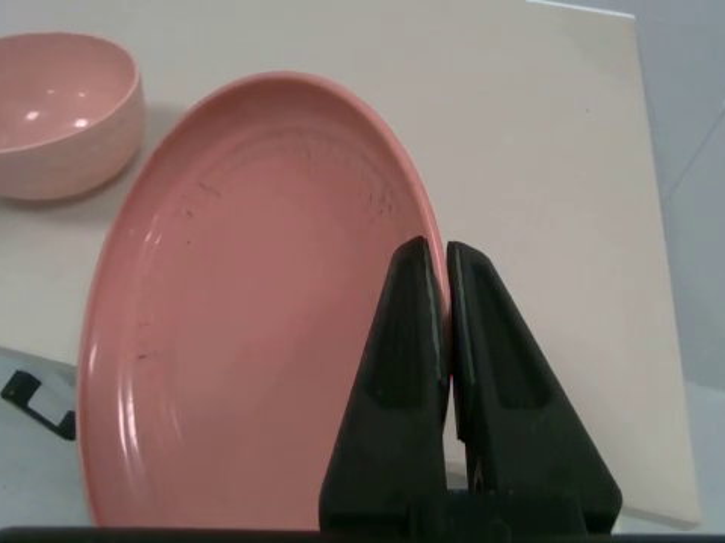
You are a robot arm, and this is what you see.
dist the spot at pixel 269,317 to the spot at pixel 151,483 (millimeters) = 76
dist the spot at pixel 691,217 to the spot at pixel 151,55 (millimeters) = 837
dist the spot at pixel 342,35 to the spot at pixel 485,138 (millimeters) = 259
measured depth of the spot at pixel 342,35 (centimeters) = 62.9
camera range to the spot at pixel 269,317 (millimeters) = 179
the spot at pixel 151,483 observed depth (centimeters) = 18.6
